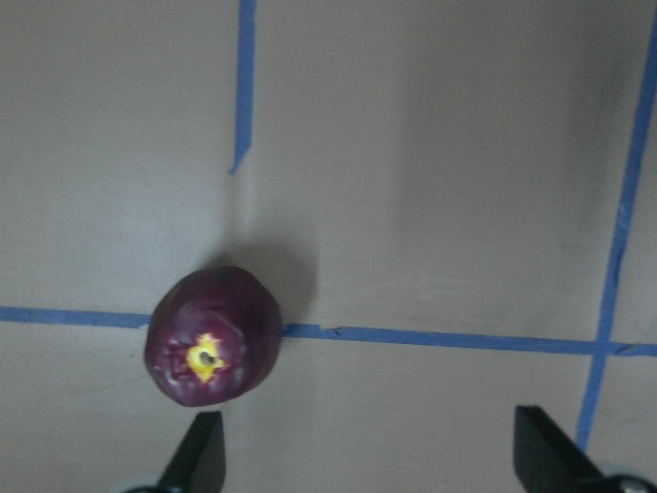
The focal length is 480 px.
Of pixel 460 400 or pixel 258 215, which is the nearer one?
pixel 258 215

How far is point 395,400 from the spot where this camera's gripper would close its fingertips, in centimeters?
17.7

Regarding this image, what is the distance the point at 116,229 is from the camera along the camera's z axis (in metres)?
0.30

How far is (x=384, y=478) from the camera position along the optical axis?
34.1 cm

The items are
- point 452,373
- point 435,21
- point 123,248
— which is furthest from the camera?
point 452,373

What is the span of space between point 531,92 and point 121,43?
0.24 m

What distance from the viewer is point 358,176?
295 millimetres

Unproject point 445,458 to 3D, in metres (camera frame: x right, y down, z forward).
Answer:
(0.081, 0.150, 0.338)

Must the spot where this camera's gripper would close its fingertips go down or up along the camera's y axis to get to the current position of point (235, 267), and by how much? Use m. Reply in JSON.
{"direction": "up", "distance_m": 0.045}

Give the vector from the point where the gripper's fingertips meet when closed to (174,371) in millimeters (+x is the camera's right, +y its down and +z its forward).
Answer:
(-92, 7, 86)

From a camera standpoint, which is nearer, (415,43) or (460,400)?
(415,43)

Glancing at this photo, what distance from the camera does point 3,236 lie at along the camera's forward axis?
0.989ft

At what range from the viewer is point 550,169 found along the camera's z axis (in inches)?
11.62

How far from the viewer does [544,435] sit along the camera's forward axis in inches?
4.91

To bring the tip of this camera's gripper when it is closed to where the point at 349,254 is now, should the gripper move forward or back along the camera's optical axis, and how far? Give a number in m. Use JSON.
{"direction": "forward", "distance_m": 0.145}

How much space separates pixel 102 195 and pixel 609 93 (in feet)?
1.03

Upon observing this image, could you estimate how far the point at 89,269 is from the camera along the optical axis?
1.005ft

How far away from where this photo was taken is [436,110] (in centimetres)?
28.7

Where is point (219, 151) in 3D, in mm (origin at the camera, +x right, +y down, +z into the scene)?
(-68, -58, 291)

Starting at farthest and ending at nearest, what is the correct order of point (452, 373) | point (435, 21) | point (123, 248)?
point (452, 373)
point (123, 248)
point (435, 21)

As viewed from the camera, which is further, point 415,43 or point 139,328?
point 139,328

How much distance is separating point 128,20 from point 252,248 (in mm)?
150

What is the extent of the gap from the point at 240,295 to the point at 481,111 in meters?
0.18

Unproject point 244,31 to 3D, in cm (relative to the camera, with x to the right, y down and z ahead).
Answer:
(-5.0, -12.5, 27.6)

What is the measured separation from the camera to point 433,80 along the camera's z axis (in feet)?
0.93

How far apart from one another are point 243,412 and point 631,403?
269mm

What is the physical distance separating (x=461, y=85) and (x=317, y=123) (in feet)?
0.29
